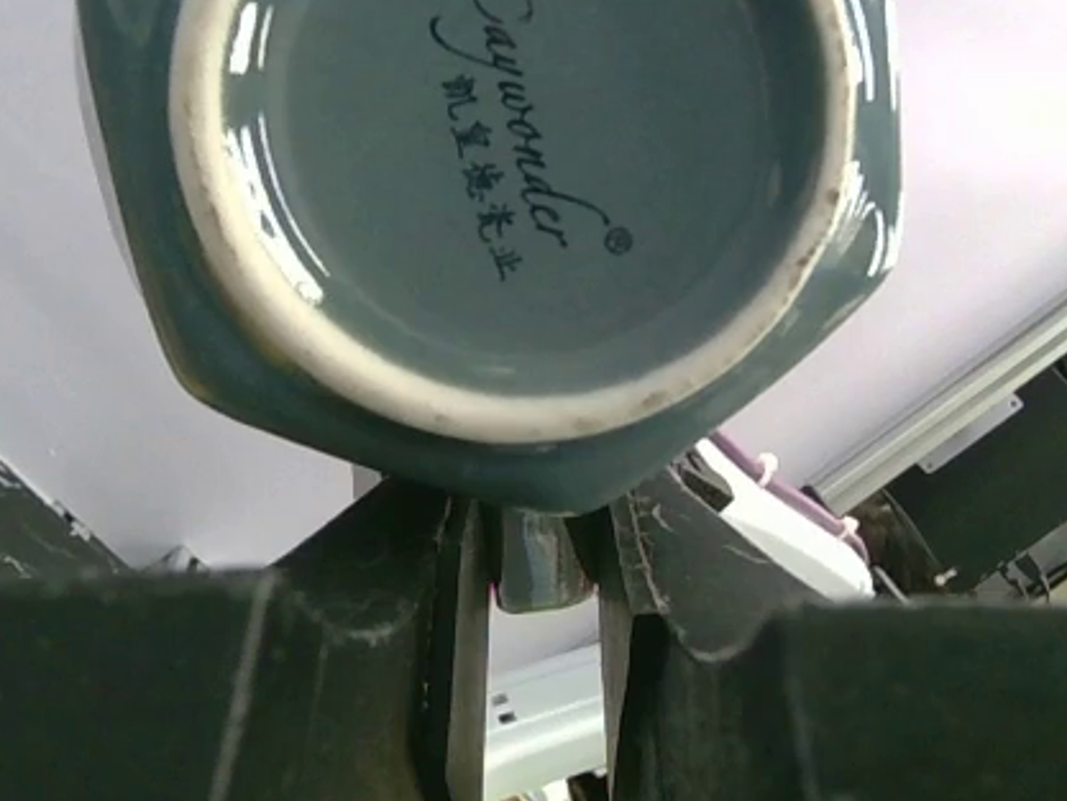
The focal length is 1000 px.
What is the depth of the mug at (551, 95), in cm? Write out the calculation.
Real size ≈ 5.9 cm
Endpoints: (88, 95), (894, 95)
Apparent size = 894 - 88 = 806 px
Depth = focal length × real size / apparent size = 1000 × 5.9 / 806 = 7.3 cm
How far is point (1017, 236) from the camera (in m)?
0.808
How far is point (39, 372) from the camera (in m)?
0.690
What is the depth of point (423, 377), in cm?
7.4
